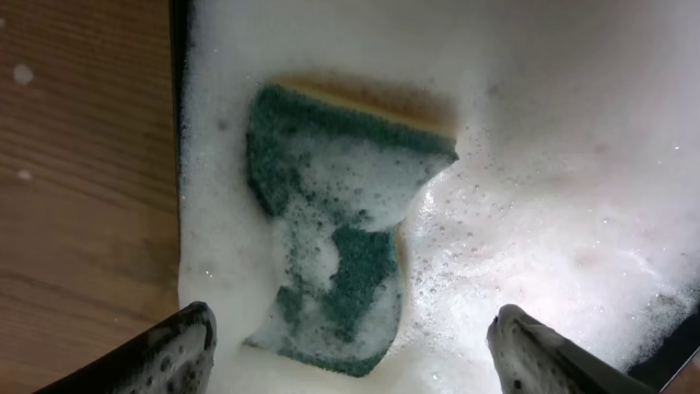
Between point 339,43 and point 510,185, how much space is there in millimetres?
88

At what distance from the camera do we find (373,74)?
13.7 cm

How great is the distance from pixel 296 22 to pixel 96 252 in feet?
0.533

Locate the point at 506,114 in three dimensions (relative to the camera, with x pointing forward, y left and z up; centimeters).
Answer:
(13.5, -5.9, 3.2)

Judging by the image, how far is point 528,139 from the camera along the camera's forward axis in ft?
0.450

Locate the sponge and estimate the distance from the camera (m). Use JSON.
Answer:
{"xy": [340, 241], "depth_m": 0.158}

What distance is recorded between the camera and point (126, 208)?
0.176 meters

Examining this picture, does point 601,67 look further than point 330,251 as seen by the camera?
No

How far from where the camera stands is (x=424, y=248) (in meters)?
0.161

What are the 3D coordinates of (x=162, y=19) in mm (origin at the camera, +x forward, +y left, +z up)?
(136, 73, 69)

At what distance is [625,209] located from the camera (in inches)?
5.70

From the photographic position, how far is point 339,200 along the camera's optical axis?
0.493 feet

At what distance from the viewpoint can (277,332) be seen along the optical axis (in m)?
0.183

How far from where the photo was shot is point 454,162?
0.477ft

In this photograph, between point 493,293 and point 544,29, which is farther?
point 493,293

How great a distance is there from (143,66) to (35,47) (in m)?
0.047

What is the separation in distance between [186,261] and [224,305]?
0.101 feet
